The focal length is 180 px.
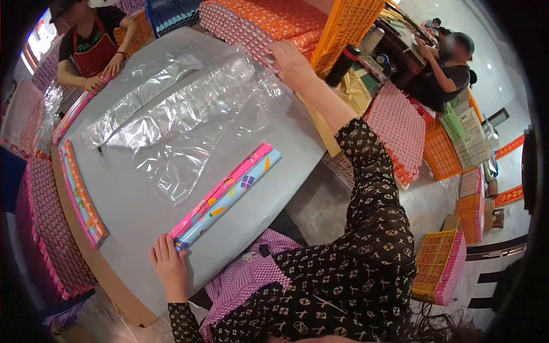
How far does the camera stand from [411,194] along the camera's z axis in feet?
3.924

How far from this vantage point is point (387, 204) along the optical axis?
206 mm

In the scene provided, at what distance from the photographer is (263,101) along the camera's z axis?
1.837 ft

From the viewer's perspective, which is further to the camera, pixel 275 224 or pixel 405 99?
pixel 405 99

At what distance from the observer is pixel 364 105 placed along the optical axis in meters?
0.671

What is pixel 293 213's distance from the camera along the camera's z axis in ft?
3.245

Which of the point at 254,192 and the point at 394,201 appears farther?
the point at 254,192

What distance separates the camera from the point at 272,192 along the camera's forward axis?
1.622 feet

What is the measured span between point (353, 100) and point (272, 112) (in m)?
0.377

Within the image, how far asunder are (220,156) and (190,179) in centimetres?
10.5

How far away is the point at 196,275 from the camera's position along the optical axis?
0.388 meters

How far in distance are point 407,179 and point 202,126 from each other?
37.17 inches

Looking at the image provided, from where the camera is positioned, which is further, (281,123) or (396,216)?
(281,123)

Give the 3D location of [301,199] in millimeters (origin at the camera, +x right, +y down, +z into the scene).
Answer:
(211, 174, 1046)

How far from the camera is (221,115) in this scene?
1.705 ft

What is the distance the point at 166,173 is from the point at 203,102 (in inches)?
9.88

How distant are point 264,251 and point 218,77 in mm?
589

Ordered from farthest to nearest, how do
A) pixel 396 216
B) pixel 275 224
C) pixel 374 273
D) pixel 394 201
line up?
pixel 275 224
pixel 394 201
pixel 396 216
pixel 374 273

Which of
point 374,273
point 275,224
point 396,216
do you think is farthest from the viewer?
point 275,224

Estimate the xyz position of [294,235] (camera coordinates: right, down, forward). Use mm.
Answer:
(87, 207, 533)

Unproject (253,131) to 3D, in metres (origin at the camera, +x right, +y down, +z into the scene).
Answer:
(-0.040, -0.118, 0.522)

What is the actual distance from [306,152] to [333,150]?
0.347 ft

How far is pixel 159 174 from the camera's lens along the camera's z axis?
44.0 centimetres
